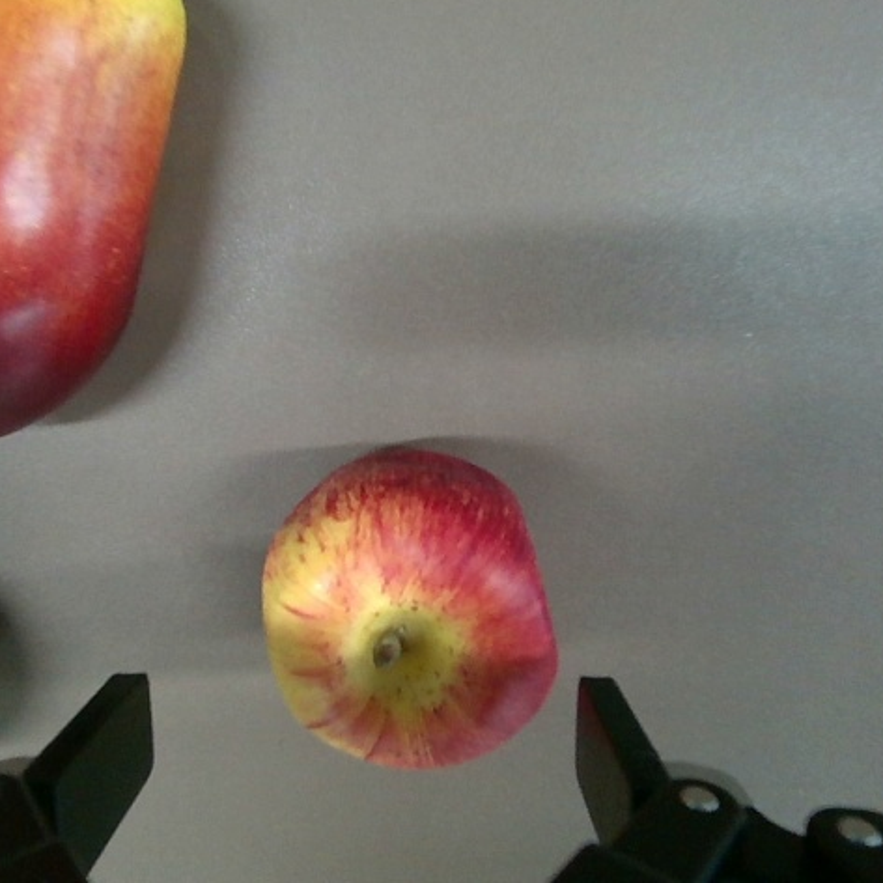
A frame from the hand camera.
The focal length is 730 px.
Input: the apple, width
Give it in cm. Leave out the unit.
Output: 6.1
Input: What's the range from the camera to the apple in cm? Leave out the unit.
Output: 15.1
